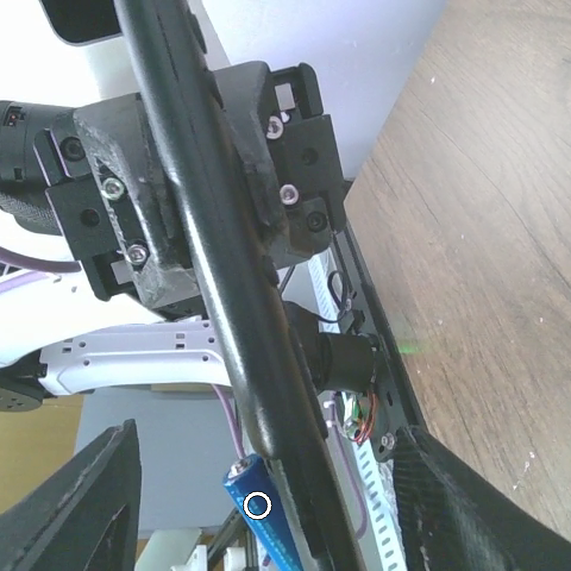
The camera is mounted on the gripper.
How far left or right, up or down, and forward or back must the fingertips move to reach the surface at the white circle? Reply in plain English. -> Your fingertips get to the surface at the white circle if you move the hand 6mm left, 11mm down and 4mm back.
